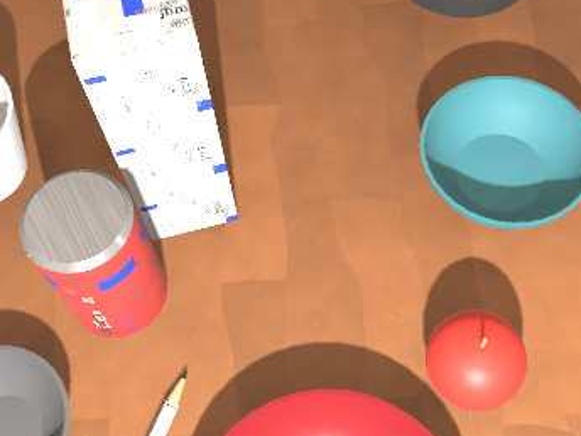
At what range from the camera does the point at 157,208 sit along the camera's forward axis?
23.20 inches

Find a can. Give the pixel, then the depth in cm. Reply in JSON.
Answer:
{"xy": [95, 252], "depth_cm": 49.2}

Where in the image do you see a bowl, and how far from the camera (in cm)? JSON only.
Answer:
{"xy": [509, 152], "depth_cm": 64.1}

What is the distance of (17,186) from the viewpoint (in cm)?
65.3

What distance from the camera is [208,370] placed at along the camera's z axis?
0.585m

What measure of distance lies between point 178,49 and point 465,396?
0.863 ft

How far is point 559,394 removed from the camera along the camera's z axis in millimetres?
567

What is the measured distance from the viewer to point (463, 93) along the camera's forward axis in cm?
63.3

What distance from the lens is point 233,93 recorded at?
68.1 cm

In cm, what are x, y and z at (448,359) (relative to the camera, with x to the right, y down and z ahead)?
(9.4, 8.4, 52.9)

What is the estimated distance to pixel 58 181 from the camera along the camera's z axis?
1.683 ft

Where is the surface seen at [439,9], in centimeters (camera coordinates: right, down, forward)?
(12.0, -16.7, 69.6)

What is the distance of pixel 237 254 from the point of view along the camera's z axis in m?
0.621
